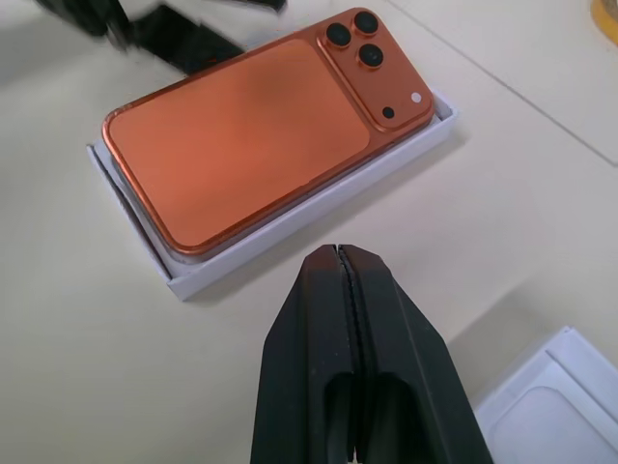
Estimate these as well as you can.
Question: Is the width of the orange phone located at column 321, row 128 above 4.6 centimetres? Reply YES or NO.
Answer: YES

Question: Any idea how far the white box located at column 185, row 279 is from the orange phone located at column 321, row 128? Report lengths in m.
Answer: 0.096

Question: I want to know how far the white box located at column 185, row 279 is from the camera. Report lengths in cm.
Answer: 16.4

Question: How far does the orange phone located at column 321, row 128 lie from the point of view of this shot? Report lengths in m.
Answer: 0.187

